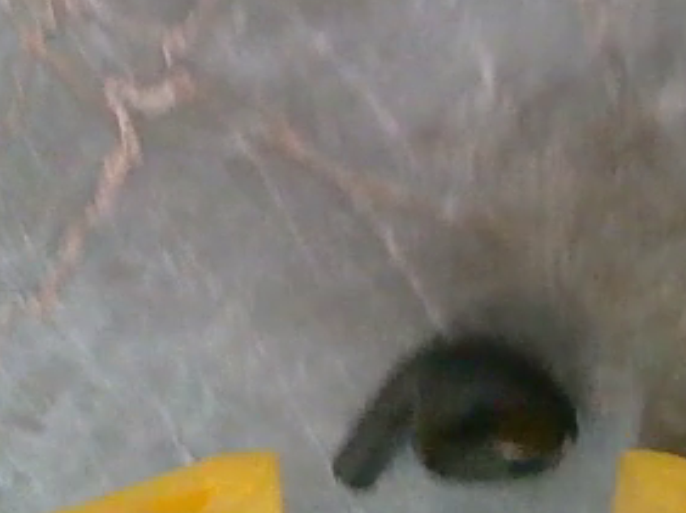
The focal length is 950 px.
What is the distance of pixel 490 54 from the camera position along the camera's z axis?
0.087 metres

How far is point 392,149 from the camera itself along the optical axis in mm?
97

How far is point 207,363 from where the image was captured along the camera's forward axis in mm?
127

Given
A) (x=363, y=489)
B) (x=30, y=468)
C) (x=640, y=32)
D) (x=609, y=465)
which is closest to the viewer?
(x=640, y=32)

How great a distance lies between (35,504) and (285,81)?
3.79 inches

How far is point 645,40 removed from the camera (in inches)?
3.07

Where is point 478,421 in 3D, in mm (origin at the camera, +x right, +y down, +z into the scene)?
(14, 16, 97)

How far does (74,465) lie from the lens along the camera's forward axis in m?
0.154

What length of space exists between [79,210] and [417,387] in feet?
0.174

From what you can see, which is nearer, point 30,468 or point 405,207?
point 405,207

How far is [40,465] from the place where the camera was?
0.159 metres

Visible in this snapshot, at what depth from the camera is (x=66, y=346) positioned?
0.142 metres

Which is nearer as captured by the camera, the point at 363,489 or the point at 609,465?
the point at 609,465

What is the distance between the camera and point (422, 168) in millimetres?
96

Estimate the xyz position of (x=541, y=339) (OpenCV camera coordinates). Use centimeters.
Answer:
(2.0, 0.8, 9.7)

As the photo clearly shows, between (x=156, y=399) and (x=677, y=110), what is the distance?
0.084 meters

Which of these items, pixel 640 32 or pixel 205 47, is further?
pixel 205 47

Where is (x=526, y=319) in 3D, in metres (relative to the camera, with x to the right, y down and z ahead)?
(0.019, 0.006, 0.097)

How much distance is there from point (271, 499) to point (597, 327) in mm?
35

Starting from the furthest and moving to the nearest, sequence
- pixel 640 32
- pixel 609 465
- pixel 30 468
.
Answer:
pixel 30 468
pixel 609 465
pixel 640 32

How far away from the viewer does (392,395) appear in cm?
10.9
